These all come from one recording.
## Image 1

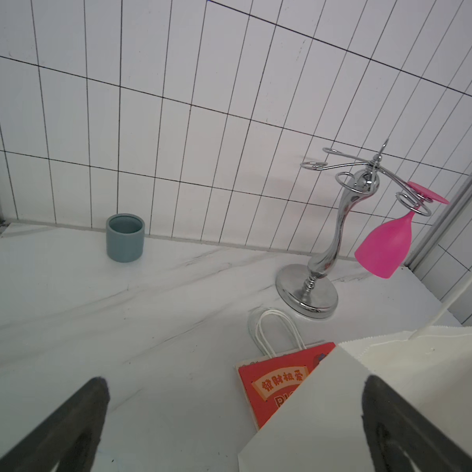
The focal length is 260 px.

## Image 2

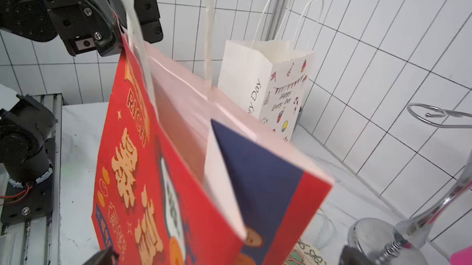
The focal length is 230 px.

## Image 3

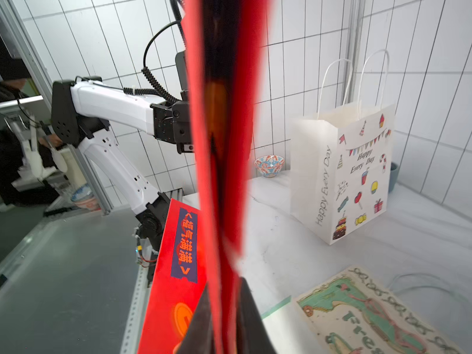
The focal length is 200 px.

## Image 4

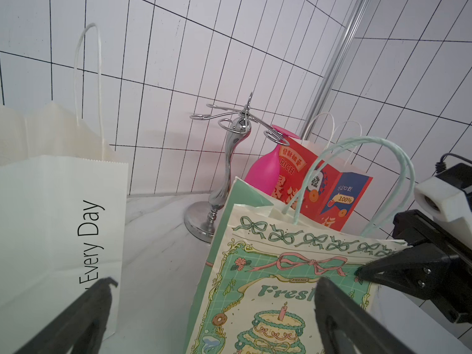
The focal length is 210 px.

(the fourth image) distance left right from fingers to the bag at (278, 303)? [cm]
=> right by 7.6 cm
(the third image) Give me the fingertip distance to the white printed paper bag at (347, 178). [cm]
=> about 42.7 cm
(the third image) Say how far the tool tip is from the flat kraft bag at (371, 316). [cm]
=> about 39.0 cm
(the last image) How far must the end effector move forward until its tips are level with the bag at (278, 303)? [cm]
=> about 7.5 cm
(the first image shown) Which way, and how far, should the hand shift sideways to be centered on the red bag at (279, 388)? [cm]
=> right by 8.4 cm
